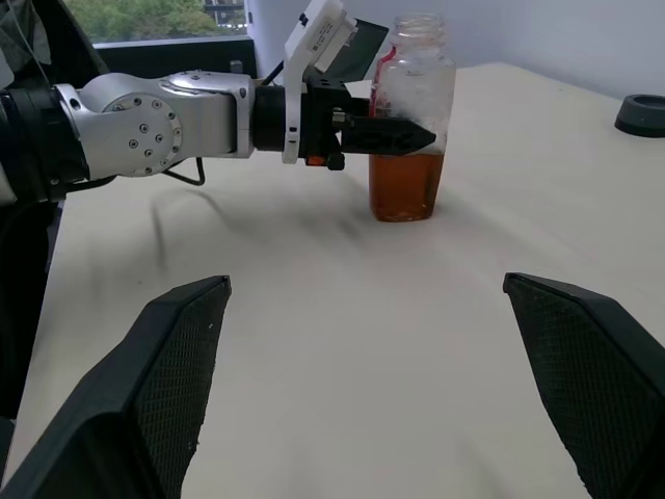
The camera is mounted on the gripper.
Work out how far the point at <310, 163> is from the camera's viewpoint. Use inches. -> 13.0
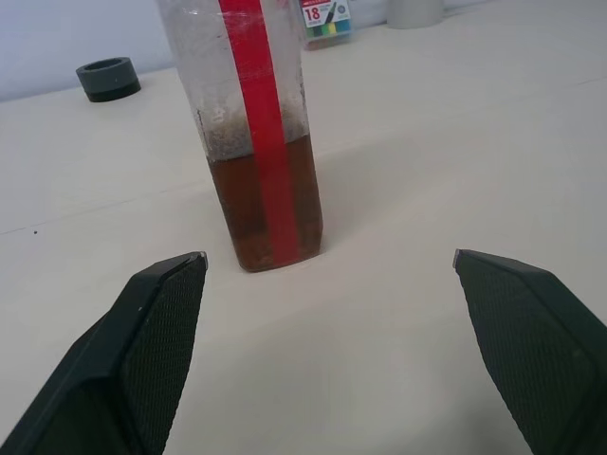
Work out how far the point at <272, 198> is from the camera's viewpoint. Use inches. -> 6.3
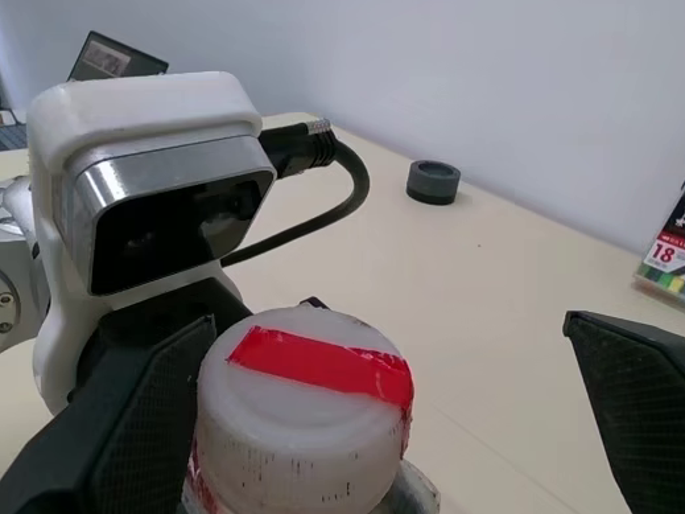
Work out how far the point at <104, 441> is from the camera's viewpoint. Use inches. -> 2.4
